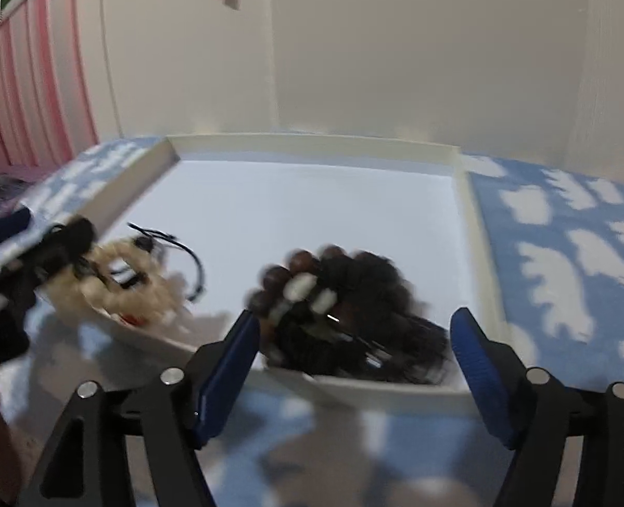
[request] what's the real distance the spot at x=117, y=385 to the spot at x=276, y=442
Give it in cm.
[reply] 10 cm.
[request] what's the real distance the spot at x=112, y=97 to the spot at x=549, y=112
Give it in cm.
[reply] 68 cm.
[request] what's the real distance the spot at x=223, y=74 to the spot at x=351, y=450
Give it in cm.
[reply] 43 cm.
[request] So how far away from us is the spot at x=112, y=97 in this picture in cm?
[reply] 43 cm.
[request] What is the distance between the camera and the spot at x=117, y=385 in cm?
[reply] 15 cm.
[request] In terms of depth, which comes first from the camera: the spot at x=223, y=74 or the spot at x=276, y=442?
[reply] The spot at x=276, y=442.
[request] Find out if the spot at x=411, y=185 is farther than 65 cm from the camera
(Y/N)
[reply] N.
